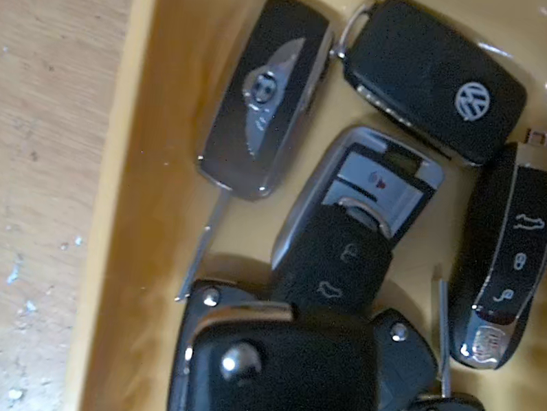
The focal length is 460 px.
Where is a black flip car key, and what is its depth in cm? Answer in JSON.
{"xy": [519, 197], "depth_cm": 16.2}
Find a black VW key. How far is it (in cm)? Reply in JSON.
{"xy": [405, 355], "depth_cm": 16.6}
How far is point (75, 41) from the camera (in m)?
0.179
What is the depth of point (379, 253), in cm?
15.3
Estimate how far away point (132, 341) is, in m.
0.150
